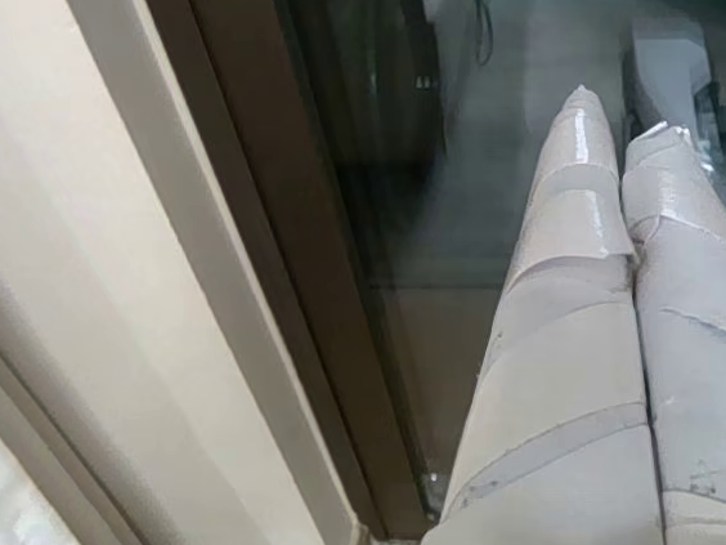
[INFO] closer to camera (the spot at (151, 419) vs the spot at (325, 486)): The spot at (151, 419).
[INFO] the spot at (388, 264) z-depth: 89 centimetres.
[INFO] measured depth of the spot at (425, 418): 108 centimetres.
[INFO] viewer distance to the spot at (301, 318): 94 centimetres.
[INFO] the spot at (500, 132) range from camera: 74 centimetres.
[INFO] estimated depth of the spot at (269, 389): 96 centimetres.
